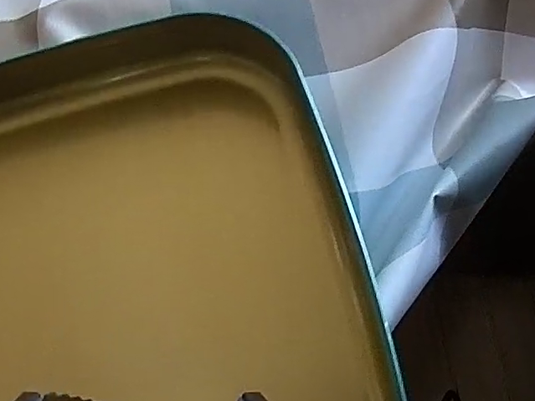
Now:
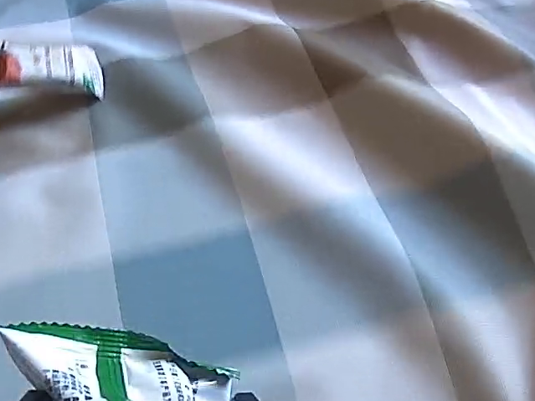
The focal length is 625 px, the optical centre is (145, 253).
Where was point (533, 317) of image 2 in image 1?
out of view
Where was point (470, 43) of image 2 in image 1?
out of view
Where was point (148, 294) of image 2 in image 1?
out of view
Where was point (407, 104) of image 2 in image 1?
out of view
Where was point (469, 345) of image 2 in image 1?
out of view
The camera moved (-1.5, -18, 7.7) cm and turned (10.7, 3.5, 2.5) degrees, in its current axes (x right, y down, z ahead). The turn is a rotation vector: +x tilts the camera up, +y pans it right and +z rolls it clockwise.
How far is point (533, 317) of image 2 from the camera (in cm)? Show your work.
In image 1: out of view, so can't triangulate
Depth by eye ≈ 22.8 cm
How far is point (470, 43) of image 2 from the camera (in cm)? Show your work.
In image 1: out of view, so can't triangulate
Depth by eye ≈ 30.5 cm
